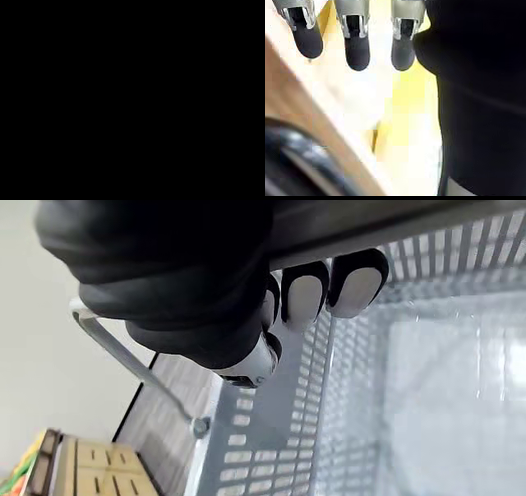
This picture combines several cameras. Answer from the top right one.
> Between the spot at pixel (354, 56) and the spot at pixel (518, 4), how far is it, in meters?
about 0.135 meters
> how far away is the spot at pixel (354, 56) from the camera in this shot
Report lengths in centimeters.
about 17.9 centimeters
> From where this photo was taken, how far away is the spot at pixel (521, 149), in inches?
about 2.3 inches
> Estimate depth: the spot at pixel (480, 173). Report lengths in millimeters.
about 65 millimeters
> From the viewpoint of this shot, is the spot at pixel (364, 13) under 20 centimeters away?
yes
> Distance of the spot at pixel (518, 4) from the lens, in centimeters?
about 5.2 centimeters
